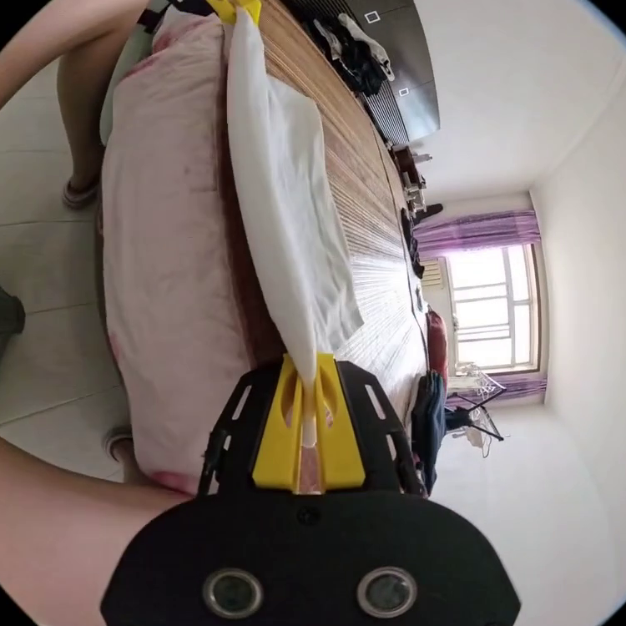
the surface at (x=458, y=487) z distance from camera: 268.5 centimeters
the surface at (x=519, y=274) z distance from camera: 399.6 centimeters
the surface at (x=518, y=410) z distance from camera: 379.9 centimeters
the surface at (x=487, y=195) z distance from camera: 383.2 centimeters
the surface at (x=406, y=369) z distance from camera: 95.6 centimeters
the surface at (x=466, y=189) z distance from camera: 368.9 centimeters
